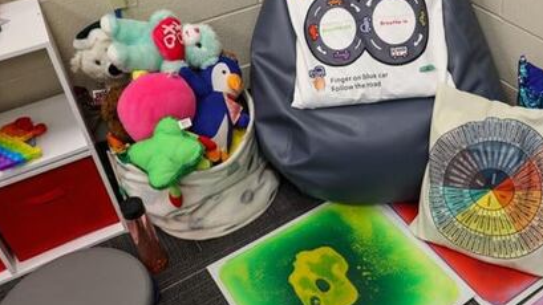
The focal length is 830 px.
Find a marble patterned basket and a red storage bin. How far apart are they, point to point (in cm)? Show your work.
Marble patterned basket: at (209, 192), depth ~ 209.3 cm
Red storage bin: at (49, 208), depth ~ 207.8 cm
Offset across the image ~ 39.8 cm
Depth offset = 209.3 - 207.8 = 1.5 cm
Distance = sqrt(offset across the image**2 + depth offset**2) = sqrt(39.8**2 + 1.5**2) = 39.8 cm
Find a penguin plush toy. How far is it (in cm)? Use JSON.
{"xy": [217, 101], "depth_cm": 213.3}
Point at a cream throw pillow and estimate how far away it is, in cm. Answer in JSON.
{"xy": [503, 182], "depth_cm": 199.2}
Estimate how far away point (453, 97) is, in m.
2.061
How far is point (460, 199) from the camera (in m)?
2.025
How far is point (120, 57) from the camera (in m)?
2.077
